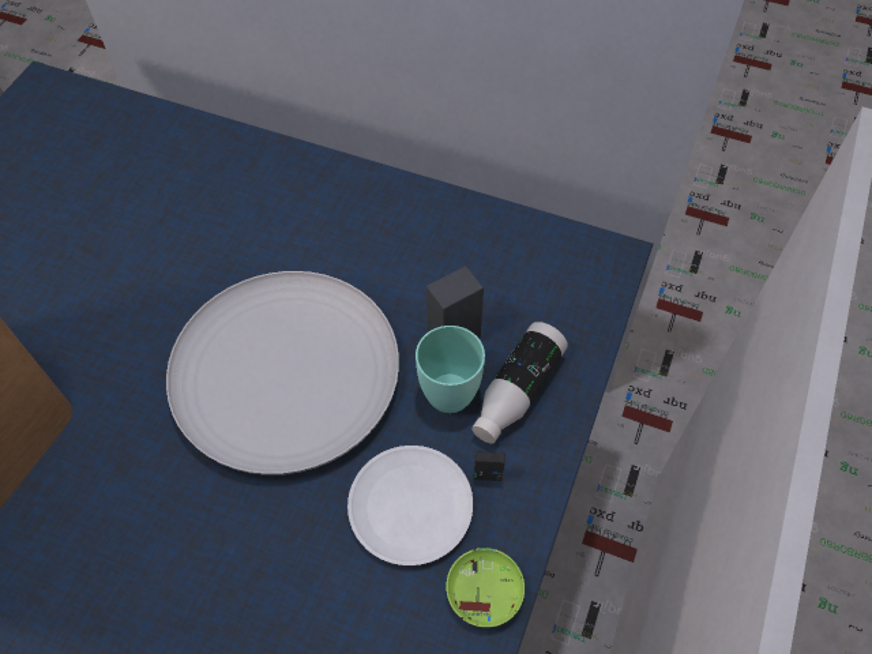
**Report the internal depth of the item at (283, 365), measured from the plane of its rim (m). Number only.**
0.023

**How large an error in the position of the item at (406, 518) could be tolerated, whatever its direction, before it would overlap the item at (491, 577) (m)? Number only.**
0.013

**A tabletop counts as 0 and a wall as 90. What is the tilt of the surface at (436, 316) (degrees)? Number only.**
90

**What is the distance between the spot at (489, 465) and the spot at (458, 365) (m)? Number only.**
0.140

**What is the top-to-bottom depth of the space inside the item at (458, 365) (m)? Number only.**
0.088

